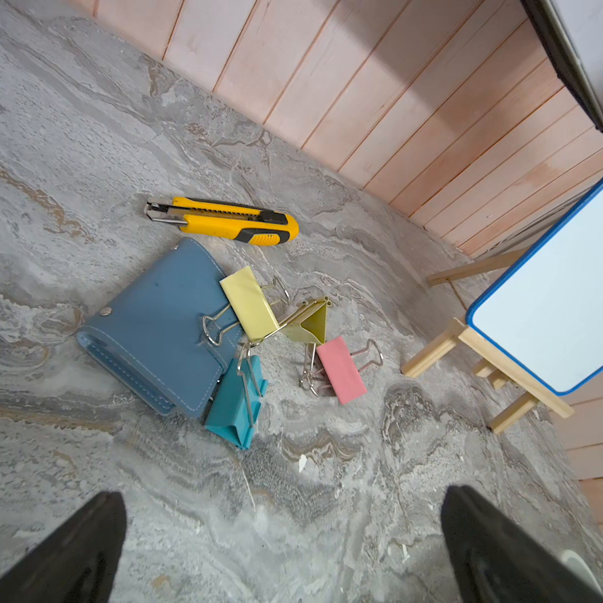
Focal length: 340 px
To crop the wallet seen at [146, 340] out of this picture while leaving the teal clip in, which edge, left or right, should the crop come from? left
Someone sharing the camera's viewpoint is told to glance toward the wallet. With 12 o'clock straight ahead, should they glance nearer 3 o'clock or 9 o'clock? 9 o'clock
